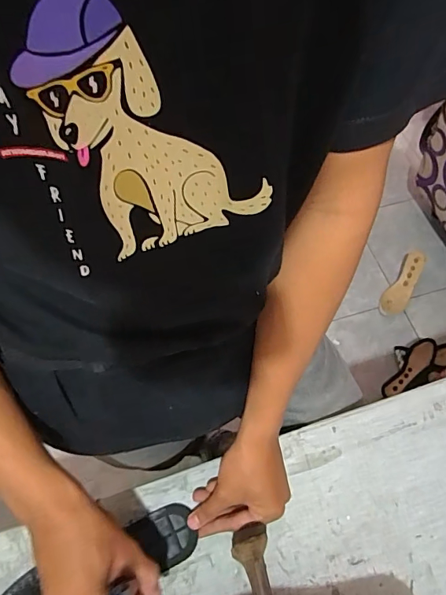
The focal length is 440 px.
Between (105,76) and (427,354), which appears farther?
(427,354)

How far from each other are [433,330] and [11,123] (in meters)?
1.459

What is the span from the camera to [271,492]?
43.7cm

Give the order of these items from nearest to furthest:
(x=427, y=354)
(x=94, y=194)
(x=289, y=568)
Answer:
(x=94, y=194) → (x=289, y=568) → (x=427, y=354)

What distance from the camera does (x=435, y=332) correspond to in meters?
1.412

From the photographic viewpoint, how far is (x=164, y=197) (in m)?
0.264

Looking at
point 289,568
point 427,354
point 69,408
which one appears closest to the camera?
point 69,408

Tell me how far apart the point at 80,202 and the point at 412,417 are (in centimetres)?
46.9

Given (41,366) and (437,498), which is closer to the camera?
(41,366)

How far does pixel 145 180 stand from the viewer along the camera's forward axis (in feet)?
0.825

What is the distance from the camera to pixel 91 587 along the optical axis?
0.353 m

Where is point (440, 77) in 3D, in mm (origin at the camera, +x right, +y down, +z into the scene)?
(135, -134, 266)

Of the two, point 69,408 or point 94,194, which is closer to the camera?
point 94,194

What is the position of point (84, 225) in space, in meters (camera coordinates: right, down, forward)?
(-0.075, -0.039, 0.253)

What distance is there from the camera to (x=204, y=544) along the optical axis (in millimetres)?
473

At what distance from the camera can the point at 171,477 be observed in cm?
50.8

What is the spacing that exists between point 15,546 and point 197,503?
19.6 cm

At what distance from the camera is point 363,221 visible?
12.75 inches

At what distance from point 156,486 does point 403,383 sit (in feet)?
3.078

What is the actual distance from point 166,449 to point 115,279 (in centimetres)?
31.3

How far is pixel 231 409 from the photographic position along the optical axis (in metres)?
0.453

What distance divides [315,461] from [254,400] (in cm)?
15.0

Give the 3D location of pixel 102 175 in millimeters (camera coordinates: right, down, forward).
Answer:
(-60, -61, 234)
